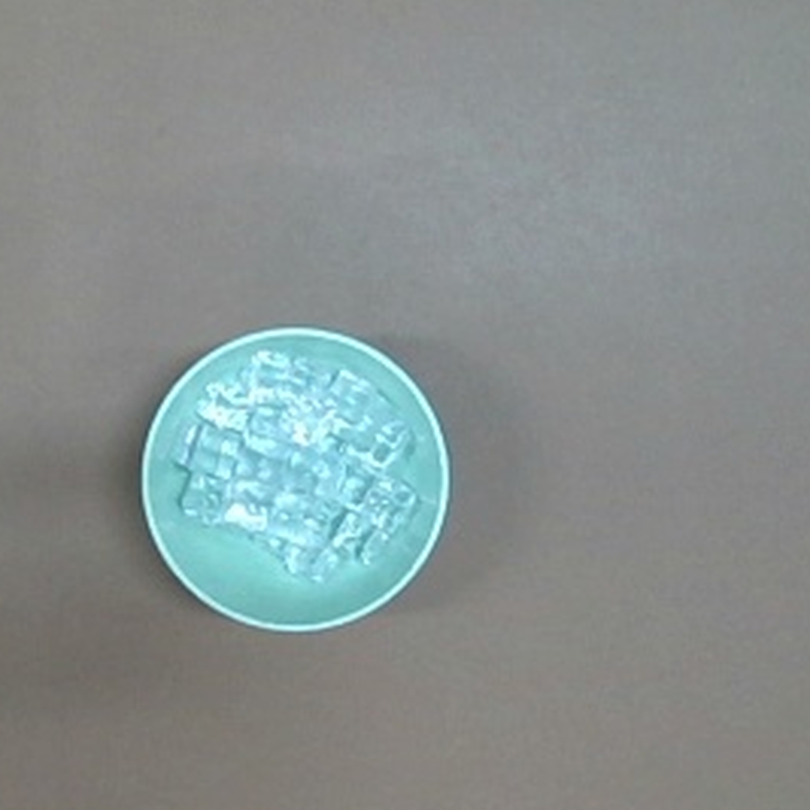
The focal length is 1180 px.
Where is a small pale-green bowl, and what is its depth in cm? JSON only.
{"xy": [222, 565], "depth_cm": 54.7}
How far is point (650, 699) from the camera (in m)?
0.578
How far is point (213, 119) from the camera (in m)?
0.545
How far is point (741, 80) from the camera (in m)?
0.534
